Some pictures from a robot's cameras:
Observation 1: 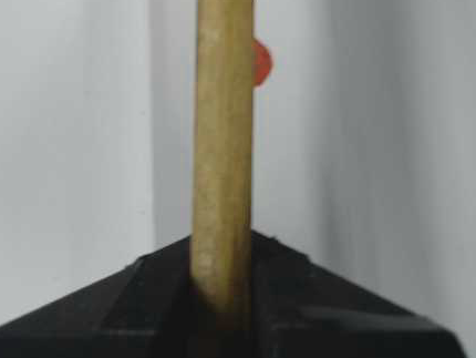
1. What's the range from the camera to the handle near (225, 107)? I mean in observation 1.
12.7 centimetres
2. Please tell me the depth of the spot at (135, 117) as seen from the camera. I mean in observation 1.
22.7 centimetres
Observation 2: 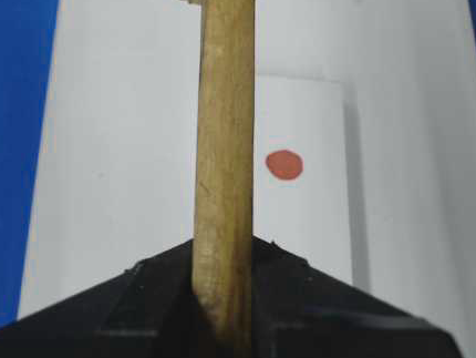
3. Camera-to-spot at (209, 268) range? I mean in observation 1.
12.3 centimetres
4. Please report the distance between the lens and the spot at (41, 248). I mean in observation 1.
22.6 centimetres
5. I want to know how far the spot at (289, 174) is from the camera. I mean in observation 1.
24.0 centimetres
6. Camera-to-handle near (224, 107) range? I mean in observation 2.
13.0 centimetres
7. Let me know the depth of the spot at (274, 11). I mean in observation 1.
25.3 centimetres
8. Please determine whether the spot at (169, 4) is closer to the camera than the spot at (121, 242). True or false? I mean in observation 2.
false
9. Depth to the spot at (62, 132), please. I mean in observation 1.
23.5 centimetres
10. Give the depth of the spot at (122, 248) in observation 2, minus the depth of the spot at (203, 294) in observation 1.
20.3 centimetres
